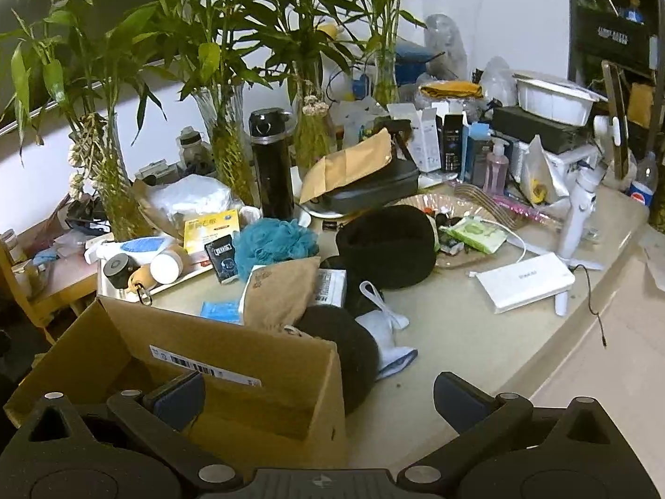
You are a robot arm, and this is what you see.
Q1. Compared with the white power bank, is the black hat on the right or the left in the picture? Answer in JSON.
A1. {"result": "left"}

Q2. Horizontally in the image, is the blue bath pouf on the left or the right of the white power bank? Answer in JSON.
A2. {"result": "left"}

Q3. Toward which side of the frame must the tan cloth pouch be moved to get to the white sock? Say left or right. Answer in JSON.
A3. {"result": "right"}

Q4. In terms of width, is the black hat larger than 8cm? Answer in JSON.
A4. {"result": true}

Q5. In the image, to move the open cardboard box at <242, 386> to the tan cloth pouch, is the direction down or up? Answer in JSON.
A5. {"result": "up"}

